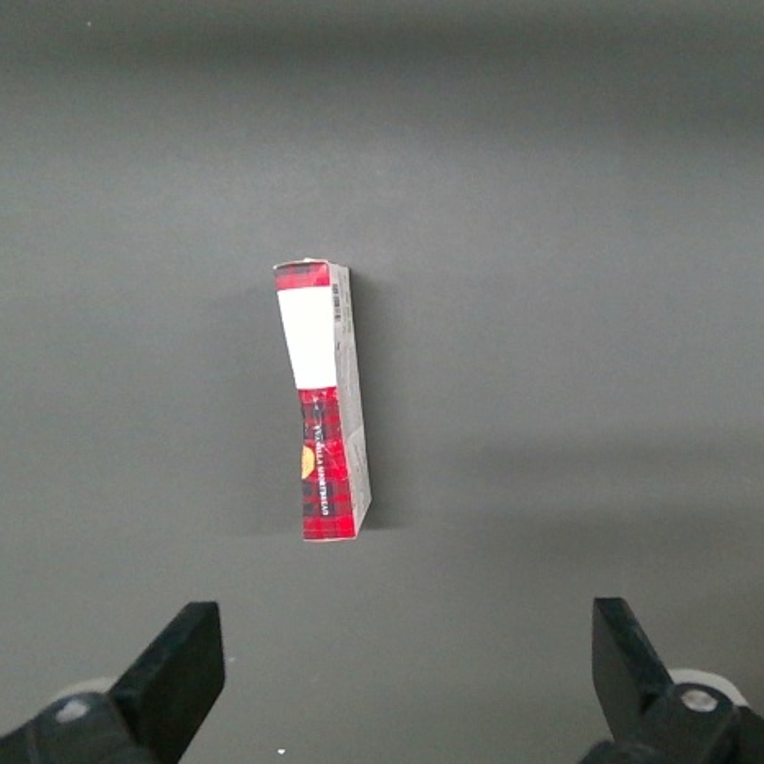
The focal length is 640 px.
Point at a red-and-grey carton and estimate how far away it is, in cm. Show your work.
Position in the image: (327, 402)
Endpoints: (310, 259), (341, 539)
Apparent size = √((341 − 310)² + (539 − 259)²) = 282 px
Physical size ≈ 21.5 cm
Depth = focal length × physical size / apparent size = 640 × 21.5 / 282 = 48.8 cm
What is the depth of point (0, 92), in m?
0.490
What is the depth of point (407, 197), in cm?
50.5
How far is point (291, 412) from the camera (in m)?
0.551
